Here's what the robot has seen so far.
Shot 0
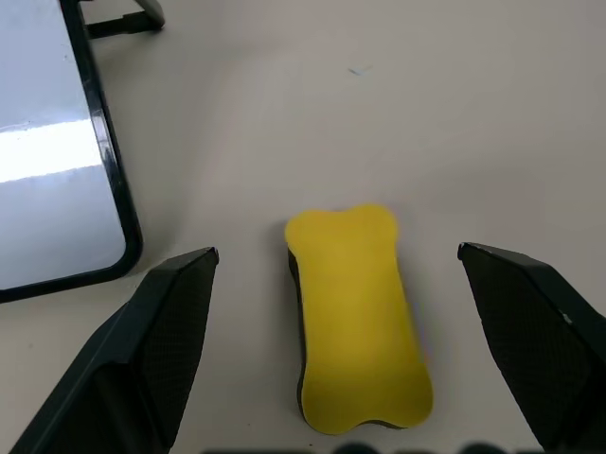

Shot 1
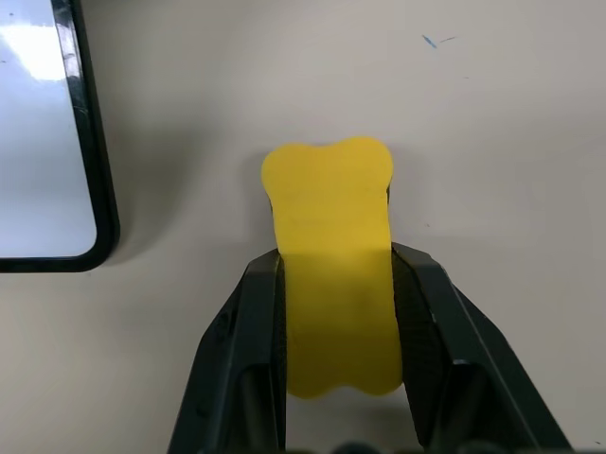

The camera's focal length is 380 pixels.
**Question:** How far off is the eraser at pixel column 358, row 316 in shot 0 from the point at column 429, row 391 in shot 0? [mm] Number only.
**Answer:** 28

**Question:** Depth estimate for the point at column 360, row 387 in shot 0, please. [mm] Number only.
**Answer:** 104

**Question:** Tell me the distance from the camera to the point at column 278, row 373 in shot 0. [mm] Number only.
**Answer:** 117

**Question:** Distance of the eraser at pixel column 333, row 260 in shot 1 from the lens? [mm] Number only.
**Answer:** 87

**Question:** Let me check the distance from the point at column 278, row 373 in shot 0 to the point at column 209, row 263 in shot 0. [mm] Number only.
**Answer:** 45

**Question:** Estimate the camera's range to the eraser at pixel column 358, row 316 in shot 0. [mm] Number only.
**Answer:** 111

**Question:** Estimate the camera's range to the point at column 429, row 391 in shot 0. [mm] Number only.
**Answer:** 104

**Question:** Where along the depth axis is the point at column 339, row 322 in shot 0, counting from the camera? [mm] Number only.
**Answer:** 110

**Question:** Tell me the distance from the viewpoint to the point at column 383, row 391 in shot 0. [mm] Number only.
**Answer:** 104

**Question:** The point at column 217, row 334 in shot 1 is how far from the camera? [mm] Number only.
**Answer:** 67

